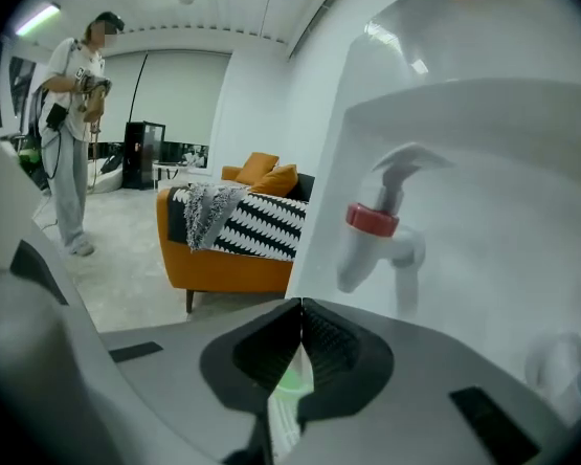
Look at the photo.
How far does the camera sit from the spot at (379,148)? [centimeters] 9.8 centimeters.
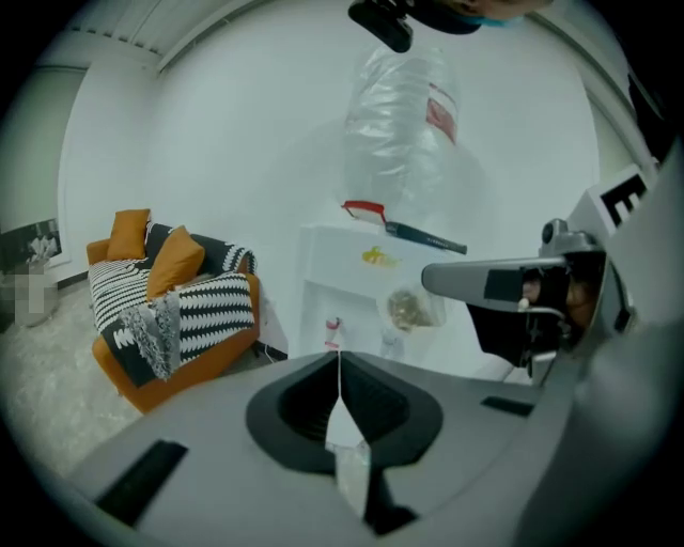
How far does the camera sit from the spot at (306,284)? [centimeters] 30.2 centimeters.
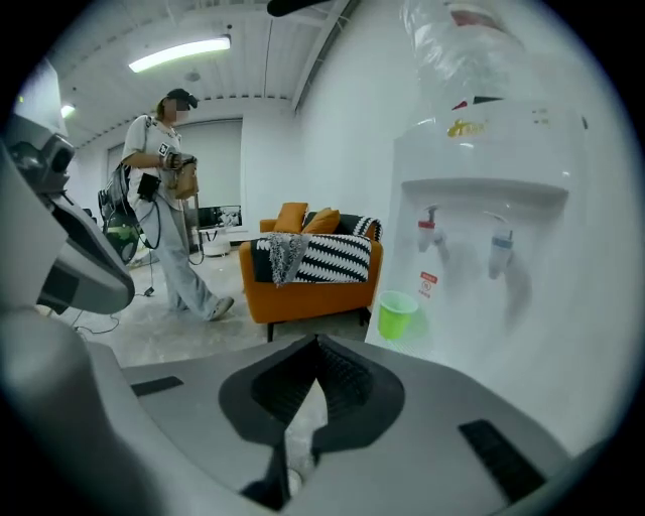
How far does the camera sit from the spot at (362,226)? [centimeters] 81.6 centimeters.
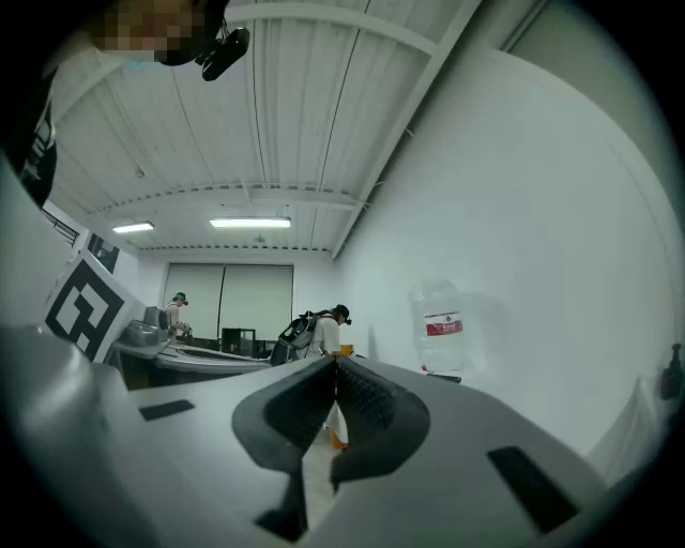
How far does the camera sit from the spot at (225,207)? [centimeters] 210.4 centimeters.
